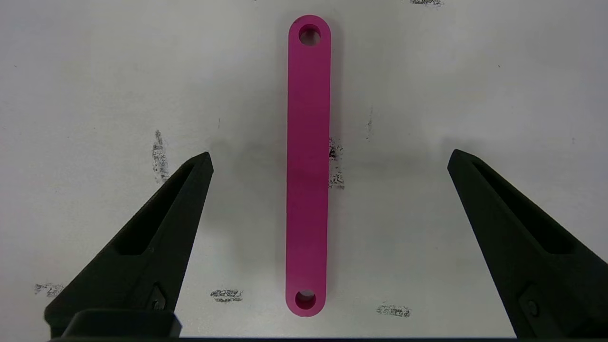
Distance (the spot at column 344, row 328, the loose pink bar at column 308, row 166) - 7.7 centimetres
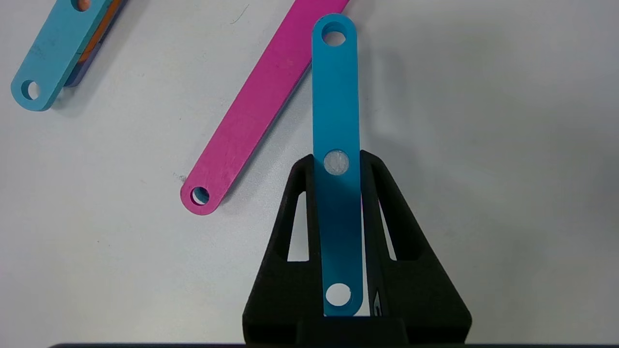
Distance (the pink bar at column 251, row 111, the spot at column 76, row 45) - 8.9 centimetres
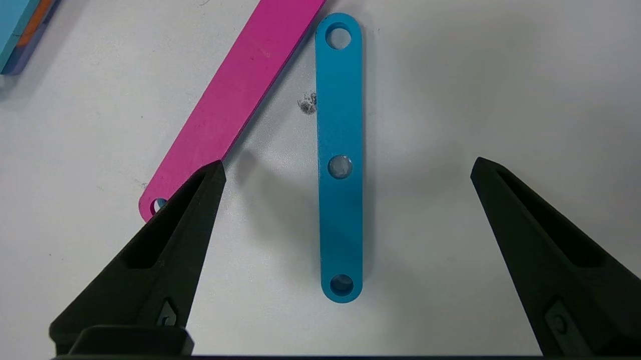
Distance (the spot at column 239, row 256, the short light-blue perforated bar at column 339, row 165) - 6.2 centimetres
